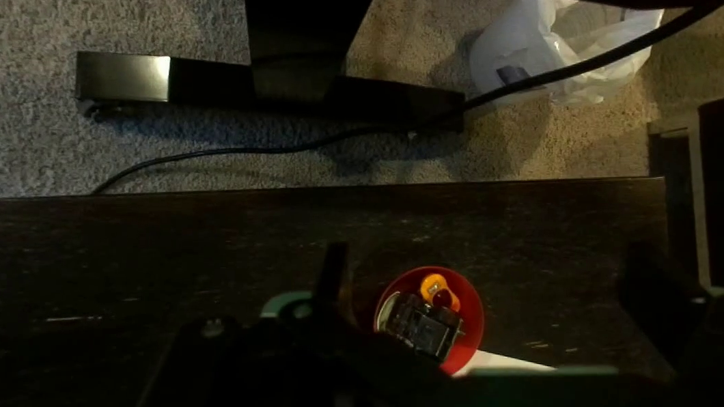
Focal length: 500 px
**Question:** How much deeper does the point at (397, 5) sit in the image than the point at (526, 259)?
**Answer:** Around 40.0 centimetres

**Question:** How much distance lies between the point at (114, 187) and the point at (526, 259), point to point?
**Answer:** Around 72.5 centimetres

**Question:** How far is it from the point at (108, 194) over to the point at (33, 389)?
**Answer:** Around 19.9 centimetres

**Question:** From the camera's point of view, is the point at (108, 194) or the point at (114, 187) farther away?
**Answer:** The point at (114, 187)

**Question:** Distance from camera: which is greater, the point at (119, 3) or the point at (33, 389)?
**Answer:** The point at (119, 3)

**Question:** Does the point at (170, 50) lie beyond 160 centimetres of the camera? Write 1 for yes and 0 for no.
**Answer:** 0

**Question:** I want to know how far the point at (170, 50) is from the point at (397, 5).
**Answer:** Around 43.7 centimetres

